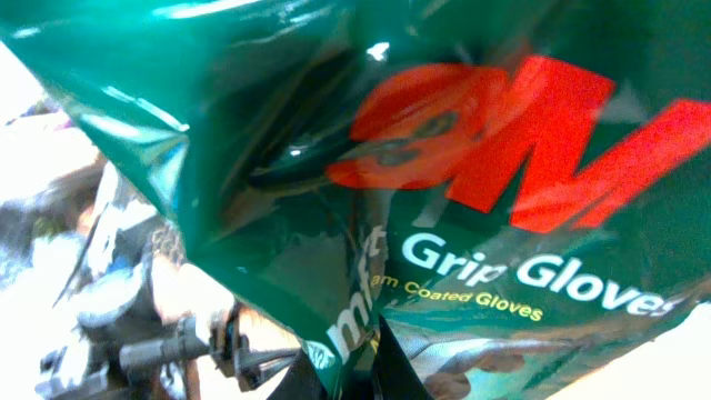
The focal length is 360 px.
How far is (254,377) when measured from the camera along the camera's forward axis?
0.392m

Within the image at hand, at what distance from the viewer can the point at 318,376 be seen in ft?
0.210

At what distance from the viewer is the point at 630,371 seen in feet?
1.374

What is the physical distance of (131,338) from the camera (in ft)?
1.257

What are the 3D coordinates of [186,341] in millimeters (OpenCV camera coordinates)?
(-184, 158, 396)

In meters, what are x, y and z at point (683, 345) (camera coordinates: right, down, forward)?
(0.373, 0.165, 0.402)

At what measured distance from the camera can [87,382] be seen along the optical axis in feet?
1.232

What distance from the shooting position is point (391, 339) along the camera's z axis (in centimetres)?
7.6

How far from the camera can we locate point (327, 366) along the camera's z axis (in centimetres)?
6.7

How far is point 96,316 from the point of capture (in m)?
0.372

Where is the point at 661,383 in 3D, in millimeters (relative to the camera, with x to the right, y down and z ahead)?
(348, 209, 403)

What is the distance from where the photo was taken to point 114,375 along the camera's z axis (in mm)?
386
